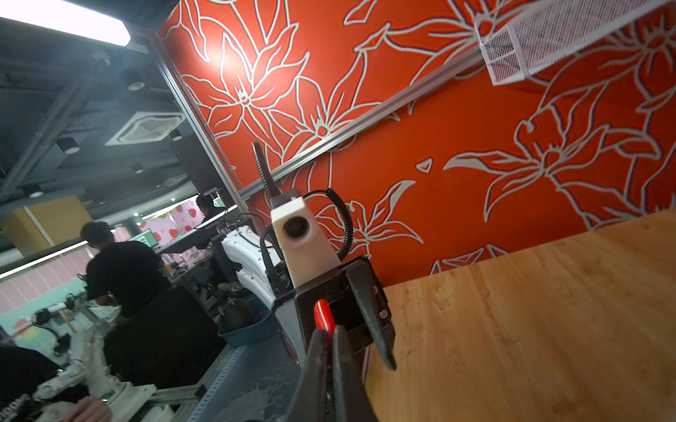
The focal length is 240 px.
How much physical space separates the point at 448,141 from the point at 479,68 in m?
0.152

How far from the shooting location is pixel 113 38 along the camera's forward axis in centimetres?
61.2

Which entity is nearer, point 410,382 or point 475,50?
point 410,382

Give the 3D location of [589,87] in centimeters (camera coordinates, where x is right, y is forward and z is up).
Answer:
(52.4, 47.7, 22.2)

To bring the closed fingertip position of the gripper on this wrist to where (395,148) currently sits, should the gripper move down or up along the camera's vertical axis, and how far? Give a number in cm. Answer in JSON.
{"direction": "up", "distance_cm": 19.1}

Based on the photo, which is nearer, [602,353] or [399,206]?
[602,353]

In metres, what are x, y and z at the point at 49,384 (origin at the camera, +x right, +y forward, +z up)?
(-0.792, 0.666, -0.472)

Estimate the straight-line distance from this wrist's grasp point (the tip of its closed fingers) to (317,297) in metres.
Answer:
0.114

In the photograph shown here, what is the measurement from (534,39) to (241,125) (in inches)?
27.56

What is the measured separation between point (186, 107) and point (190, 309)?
4.485 feet

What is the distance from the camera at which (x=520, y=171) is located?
1.826 ft

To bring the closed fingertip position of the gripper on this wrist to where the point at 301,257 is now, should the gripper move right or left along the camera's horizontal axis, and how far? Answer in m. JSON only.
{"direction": "left", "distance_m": 0.028}

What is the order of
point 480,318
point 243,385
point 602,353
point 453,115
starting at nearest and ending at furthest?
point 602,353, point 480,318, point 453,115, point 243,385

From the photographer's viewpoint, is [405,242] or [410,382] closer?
[410,382]

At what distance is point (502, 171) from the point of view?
0.567 m

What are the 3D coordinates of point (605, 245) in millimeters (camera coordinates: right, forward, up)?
(536, 461, -74)

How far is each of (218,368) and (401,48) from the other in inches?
39.68

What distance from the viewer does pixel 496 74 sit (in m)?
0.487

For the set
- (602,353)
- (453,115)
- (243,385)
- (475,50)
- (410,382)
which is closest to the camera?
(602,353)

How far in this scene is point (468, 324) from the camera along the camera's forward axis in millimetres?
462

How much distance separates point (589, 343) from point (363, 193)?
496mm

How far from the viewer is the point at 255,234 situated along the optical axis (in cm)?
52.9

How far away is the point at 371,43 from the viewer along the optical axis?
56.5 cm

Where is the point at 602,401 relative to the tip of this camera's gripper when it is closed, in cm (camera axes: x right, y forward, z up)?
(32.7, 19.0, -16.9)

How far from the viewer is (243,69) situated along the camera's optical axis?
26.66 inches

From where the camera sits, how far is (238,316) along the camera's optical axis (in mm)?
808

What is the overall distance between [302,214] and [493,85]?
56.3 cm
